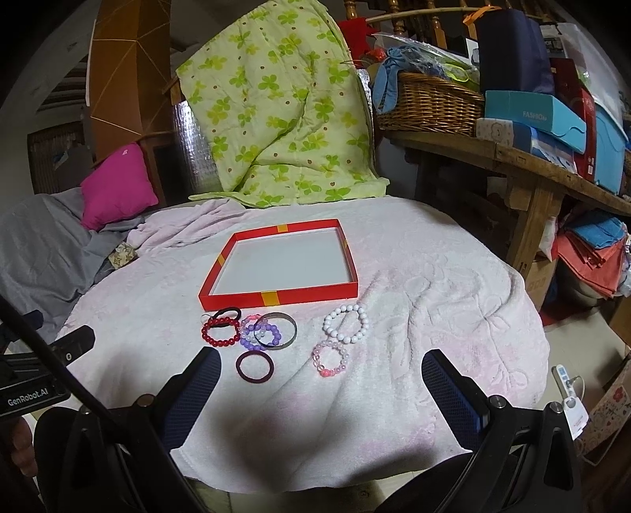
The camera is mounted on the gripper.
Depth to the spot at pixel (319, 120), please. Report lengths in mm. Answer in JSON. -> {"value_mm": 932}
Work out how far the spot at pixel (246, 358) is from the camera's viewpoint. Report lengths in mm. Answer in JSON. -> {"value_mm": 306}
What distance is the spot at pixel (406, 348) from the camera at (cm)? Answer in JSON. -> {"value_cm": 29.4}
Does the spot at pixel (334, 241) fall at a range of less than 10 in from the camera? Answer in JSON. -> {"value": false}
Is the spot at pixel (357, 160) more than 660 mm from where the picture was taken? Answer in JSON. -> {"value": true}
